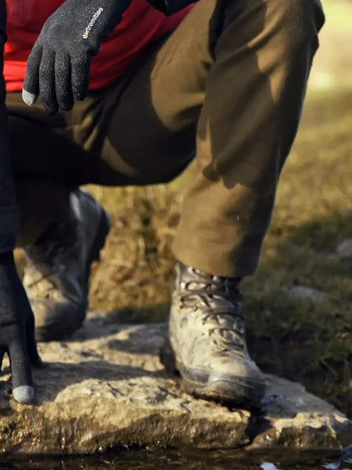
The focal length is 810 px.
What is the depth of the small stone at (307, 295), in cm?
333.0
